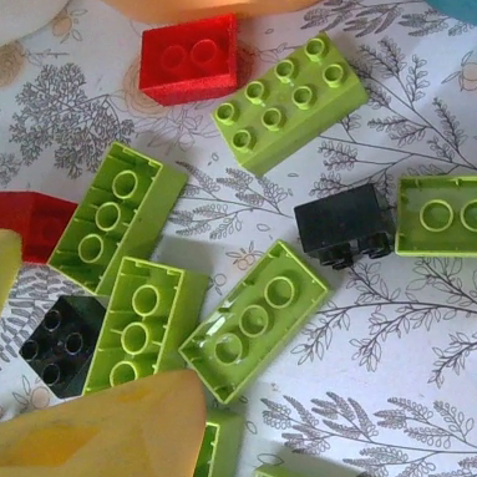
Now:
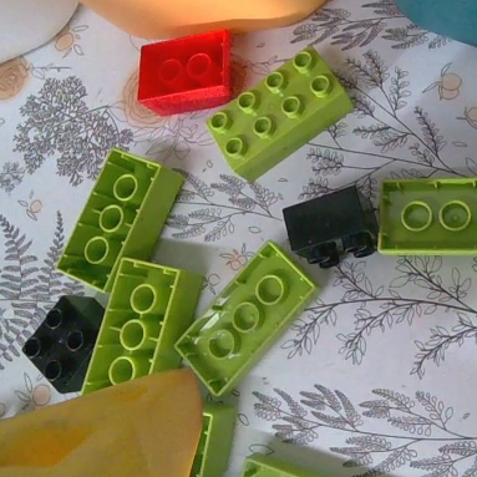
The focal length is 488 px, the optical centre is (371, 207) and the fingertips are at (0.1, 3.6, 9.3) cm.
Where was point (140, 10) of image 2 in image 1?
out of view
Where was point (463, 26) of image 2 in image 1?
out of view
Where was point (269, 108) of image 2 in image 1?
[279, 99]
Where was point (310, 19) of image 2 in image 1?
[322, 3]
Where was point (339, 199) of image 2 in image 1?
[354, 197]
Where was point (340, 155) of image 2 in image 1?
[354, 148]
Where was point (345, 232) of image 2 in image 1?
[361, 233]
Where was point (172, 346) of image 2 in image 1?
[176, 350]
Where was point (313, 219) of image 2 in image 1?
[326, 219]
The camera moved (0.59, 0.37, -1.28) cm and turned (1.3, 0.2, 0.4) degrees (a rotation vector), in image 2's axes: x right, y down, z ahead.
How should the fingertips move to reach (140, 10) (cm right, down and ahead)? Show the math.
Same point in image 1: out of view, so can't triangulate
Depth ≈ 22.9 cm
Right of the camera ≈ -11.0 cm
Down from the camera ≈ -9.4 cm
Offset = (right, down, depth) − fingertips = (-11.0, -9.4, 22.9) − (0.1, 3.6, 9.3) = (-11.1, -13.0, 13.6) cm
If I closed now, would that point be between the fingertips? no
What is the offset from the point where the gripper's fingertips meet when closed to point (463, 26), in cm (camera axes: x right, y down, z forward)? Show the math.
Same point in image 1: out of view, so can't triangulate
Depth ≈ 20.6 cm
Right of the camera = (x − centre x) × depth ÷ focal length = (463 − 371) × 20.6 ÷ 488 = 3.9 cm
Down from the camera = (y − centre y) × depth ÷ focal length = (26 − 207) × 20.6 ÷ 488 = -7.6 cm
Offset = (right, down, depth) − fingertips = (3.9, -7.6, 20.6) − (0.1, 3.6, 9.3) = (3.8, -11.2, 11.3) cm
If I closed now, would that point be between the fingertips? no
